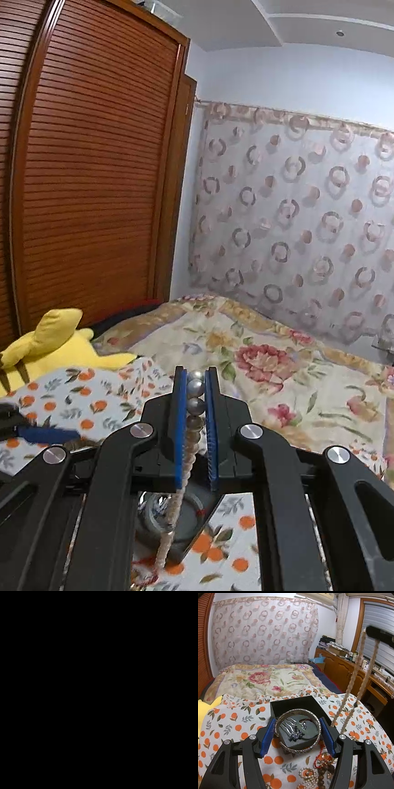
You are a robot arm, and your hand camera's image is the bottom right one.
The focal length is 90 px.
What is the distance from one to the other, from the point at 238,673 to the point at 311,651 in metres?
1.750

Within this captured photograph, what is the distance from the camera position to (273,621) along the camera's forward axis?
141.1 cm

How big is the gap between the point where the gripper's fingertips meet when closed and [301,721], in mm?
120

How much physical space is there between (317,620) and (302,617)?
361 mm

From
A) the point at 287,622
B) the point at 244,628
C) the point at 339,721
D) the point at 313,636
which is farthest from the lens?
the point at 313,636

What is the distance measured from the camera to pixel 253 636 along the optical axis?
1.447 meters

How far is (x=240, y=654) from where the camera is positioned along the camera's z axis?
155.0cm

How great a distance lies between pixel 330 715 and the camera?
0.982 feet

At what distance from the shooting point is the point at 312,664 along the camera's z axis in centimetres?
150.2

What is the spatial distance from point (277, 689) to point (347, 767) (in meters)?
0.827

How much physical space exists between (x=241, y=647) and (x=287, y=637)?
0.975m

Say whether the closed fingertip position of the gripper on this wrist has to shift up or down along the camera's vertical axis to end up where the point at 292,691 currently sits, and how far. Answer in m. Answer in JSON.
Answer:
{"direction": "up", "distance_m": 0.035}

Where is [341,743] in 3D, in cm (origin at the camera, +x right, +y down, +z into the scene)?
(4.1, 4.6, 6.6)

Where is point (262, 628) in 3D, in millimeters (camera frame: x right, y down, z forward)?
(-652, -1225, 1435)

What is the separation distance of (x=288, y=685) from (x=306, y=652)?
1382mm

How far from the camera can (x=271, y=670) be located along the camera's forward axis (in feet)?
3.757

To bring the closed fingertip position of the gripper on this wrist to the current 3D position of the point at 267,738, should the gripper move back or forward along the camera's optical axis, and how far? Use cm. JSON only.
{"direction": "back", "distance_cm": 4.9}

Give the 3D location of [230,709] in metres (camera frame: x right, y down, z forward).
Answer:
(-0.217, 0.058, 0.247)

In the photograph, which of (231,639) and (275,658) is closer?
(231,639)

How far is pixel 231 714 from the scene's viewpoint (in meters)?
0.233

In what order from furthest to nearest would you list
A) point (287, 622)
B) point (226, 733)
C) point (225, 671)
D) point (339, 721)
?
point (287, 622)
point (225, 671)
point (339, 721)
point (226, 733)

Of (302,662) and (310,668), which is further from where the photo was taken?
(302,662)

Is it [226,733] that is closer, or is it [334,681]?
[226,733]

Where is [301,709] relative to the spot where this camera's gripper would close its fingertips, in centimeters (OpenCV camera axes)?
(0.5, -1.6, -0.5)

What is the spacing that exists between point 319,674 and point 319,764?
3.865 feet

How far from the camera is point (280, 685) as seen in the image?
2.974 feet

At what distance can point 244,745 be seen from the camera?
5.9 cm
